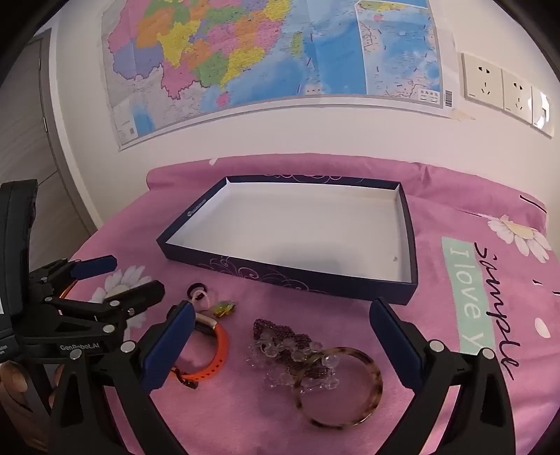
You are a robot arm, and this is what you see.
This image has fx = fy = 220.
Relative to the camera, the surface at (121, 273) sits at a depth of 10.0 inches.
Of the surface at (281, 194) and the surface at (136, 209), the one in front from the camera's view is the surface at (281, 194).
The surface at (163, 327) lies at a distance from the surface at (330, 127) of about 14.8 inches.
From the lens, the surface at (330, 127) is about 13.1 inches away.
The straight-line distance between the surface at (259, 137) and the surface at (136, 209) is 13.2 inches.
